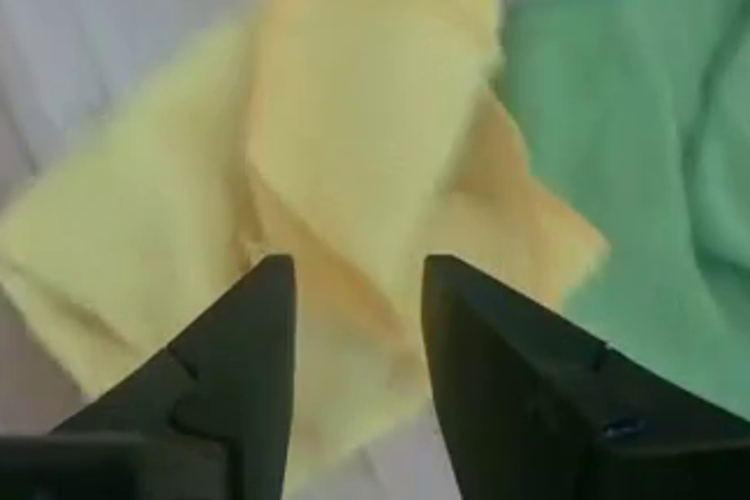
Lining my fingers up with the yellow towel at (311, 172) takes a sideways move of 0.2 inches to the left.
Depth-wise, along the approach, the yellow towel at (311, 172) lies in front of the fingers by 3.3 inches.
